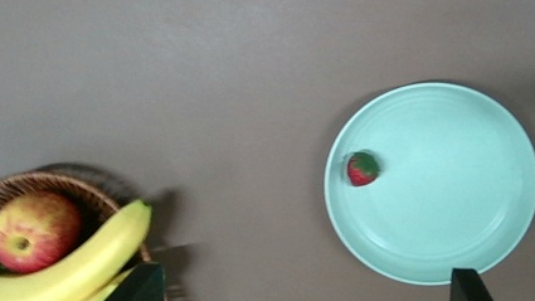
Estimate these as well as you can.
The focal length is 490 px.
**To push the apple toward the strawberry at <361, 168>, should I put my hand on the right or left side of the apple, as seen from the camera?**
Left

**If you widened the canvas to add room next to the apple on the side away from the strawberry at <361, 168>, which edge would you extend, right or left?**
Left

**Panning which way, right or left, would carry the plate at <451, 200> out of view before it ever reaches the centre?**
Left

